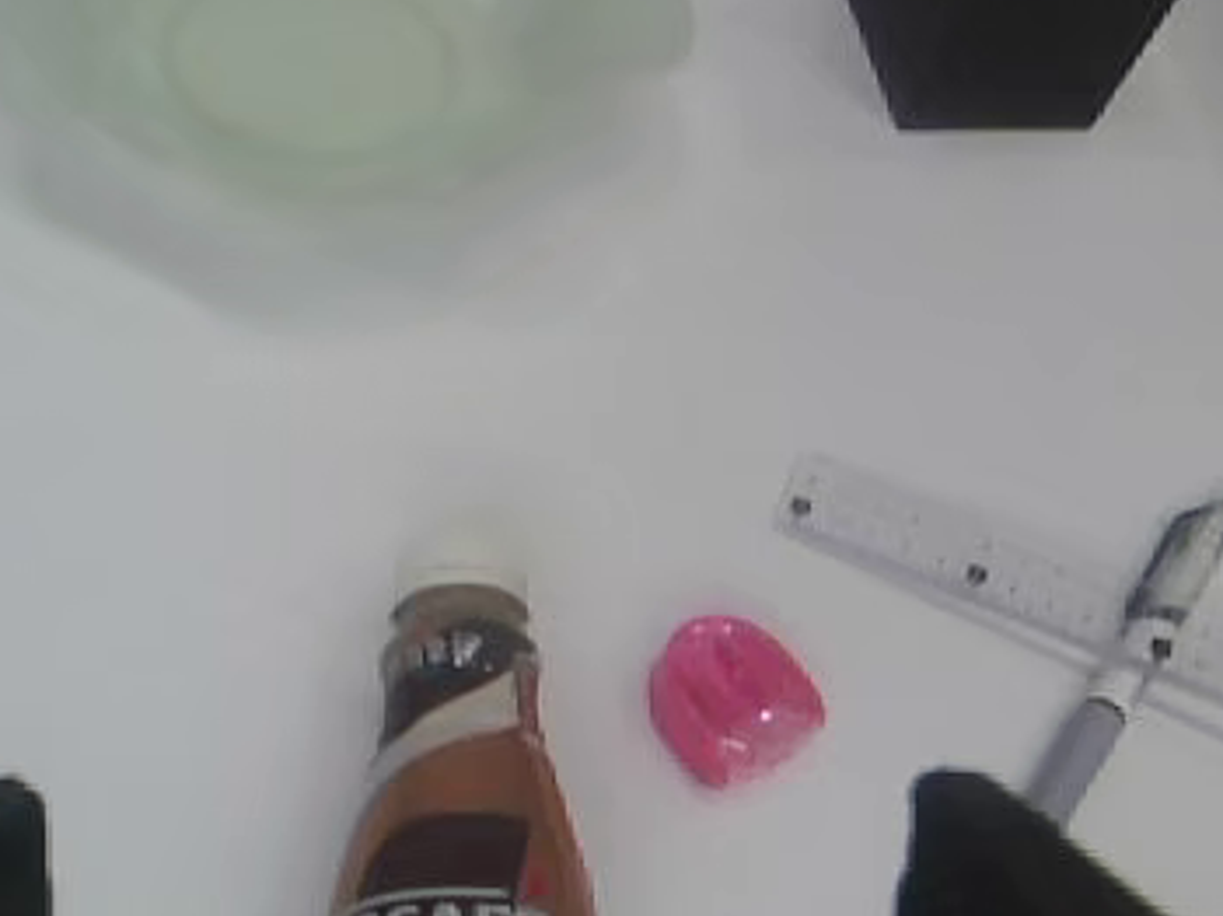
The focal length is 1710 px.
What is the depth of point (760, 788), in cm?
42.8
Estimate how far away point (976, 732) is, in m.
0.45
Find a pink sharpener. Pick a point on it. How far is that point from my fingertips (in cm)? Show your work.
Where the fingertips would meet: pixel (477, 900), depth ≈ 12.0 cm
Pink sharpener: pixel (735, 704), depth ≈ 42.3 cm
Forward = object depth − fingertip depth = 42.3 − 12.0 = 30.3 cm
Right of the fingertips ≈ 6.9 cm
Down from the fingertips ≈ 3.1 cm
Total distance = √(forward² + right² + down²) = √(30.3² + 6.9² + 3.1²) = 31.2 cm
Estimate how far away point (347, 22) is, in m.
0.55
